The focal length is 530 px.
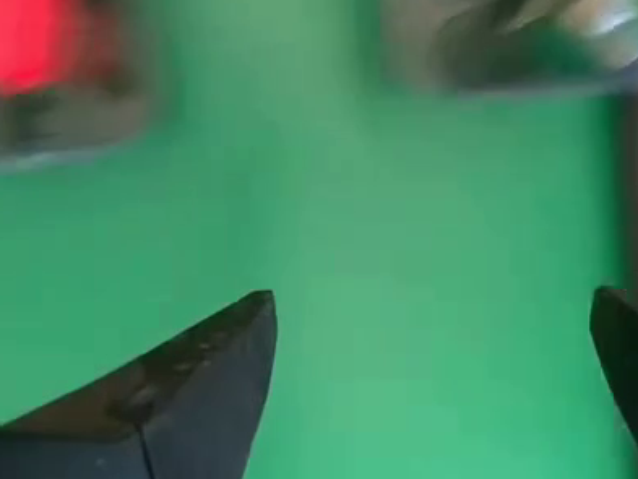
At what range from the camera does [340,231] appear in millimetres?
324

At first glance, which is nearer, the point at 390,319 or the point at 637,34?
the point at 637,34

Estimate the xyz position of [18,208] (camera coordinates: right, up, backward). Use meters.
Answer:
(-0.158, 0.017, -0.299)

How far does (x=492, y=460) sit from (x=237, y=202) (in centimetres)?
25.3

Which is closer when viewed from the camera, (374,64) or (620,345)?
(620,345)

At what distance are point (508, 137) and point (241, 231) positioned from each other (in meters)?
0.176

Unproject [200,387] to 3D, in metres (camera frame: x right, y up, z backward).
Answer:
(-0.016, -0.020, -0.075)

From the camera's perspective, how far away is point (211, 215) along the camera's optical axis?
30.9 centimetres

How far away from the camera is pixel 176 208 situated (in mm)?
306

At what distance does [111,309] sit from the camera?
31.4cm

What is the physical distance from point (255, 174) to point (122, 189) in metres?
0.072

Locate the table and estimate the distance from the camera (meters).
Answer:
[432, 320], 0.342 meters

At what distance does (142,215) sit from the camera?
304 millimetres

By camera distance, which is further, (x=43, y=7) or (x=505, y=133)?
(x=505, y=133)

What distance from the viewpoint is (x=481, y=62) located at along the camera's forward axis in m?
0.288

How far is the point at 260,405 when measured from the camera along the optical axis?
0.098 metres

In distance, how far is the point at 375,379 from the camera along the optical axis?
0.344 m

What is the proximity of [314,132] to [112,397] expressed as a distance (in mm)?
256
